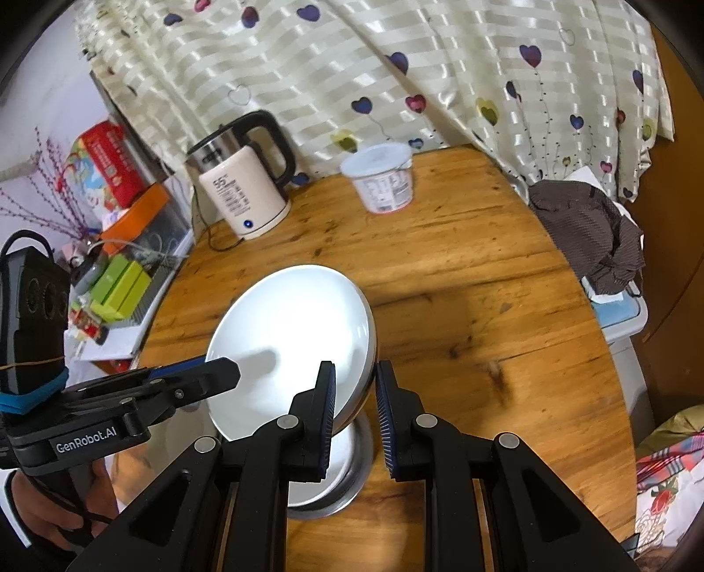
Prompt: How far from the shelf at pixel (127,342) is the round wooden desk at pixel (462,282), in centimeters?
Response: 75.3cm

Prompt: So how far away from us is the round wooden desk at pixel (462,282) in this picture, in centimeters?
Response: 29.6cm

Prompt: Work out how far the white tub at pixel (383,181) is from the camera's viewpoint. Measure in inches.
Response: 14.7in

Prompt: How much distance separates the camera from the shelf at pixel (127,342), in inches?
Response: 20.3in

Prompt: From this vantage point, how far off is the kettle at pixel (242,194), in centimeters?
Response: 46.9cm

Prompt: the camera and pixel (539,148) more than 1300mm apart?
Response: no

